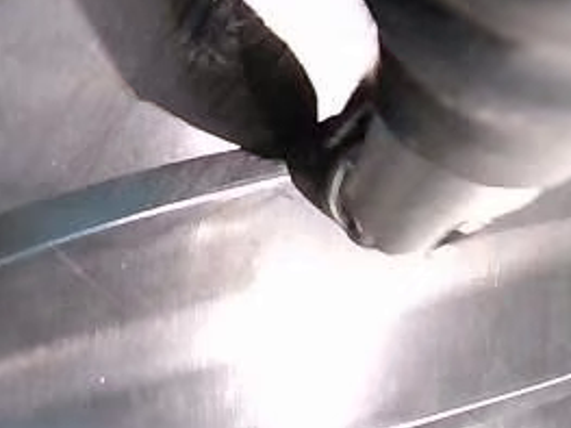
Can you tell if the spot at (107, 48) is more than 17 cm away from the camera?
nope
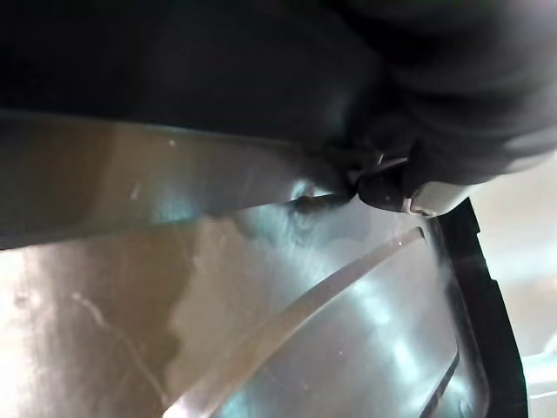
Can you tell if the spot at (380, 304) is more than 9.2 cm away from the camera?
yep
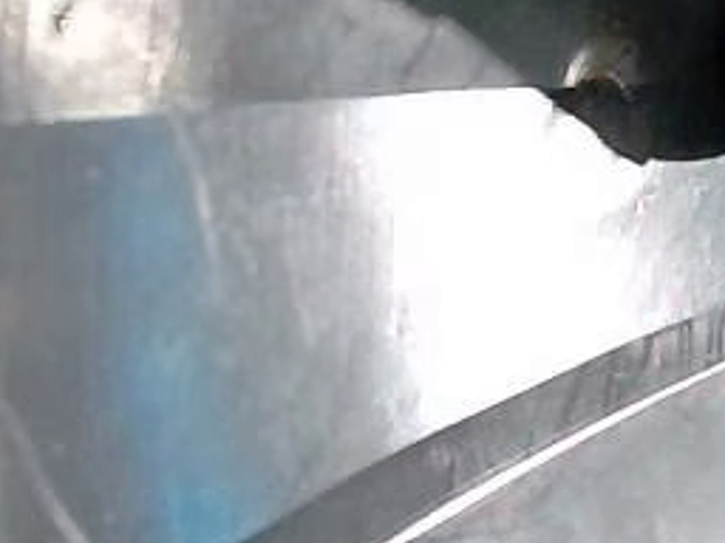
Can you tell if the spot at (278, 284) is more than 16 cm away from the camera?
nope
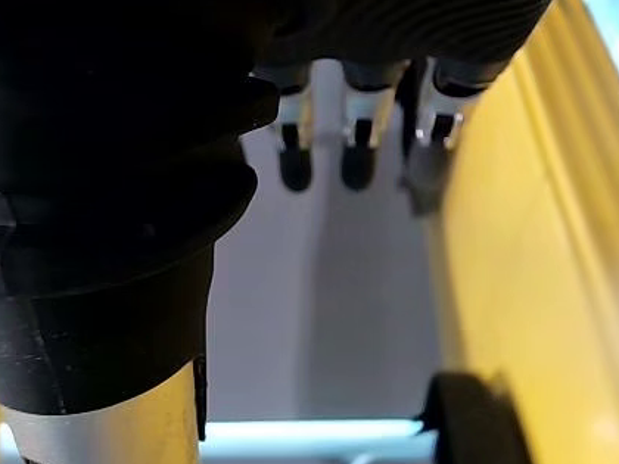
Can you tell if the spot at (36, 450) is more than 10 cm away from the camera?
nope
